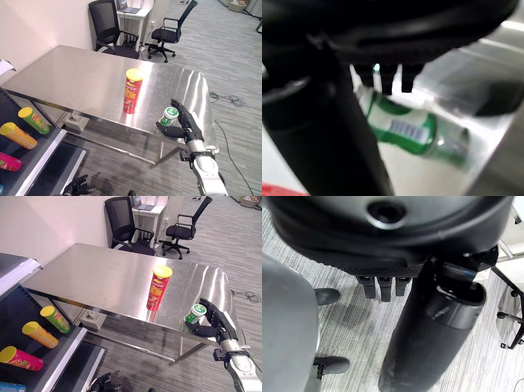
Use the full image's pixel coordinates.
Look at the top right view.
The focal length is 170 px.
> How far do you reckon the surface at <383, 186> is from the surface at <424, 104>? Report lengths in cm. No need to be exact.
The Euclidean distance from the surface at <383, 186> to the surface at <424, 104> measures 13 centimetres.
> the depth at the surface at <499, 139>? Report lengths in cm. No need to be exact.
The camera's distance to the surface at <499, 139> comes out to 16 centimetres.
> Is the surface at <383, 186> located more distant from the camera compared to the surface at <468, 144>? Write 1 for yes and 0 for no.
0
